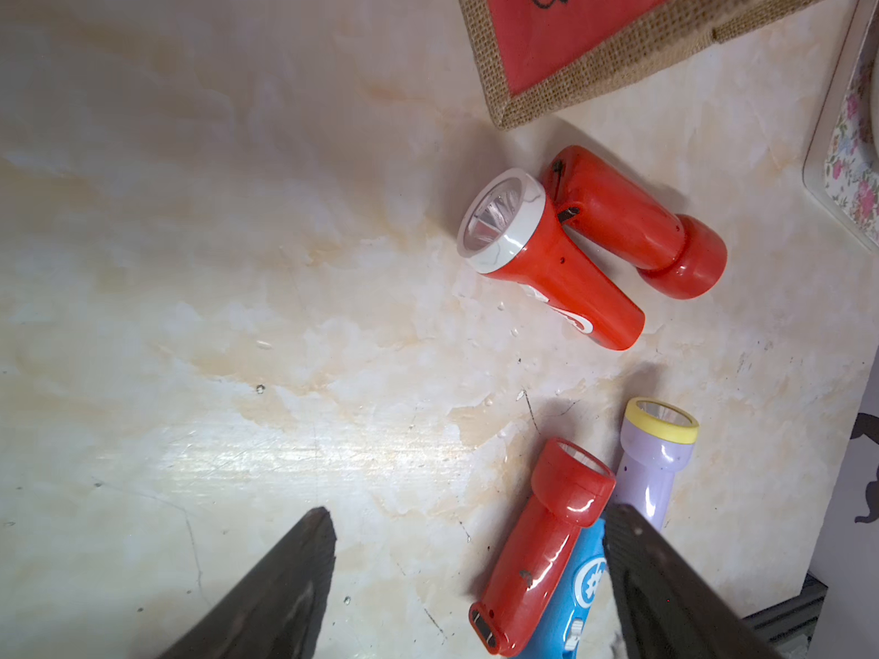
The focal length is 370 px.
### Should the hand be moved left or right to match up with the red flashlight at <570, 477>?
right

### For this image, determine the depth of the red flashlight at <570, 477>. I need it in millimeters. Digits only.
215

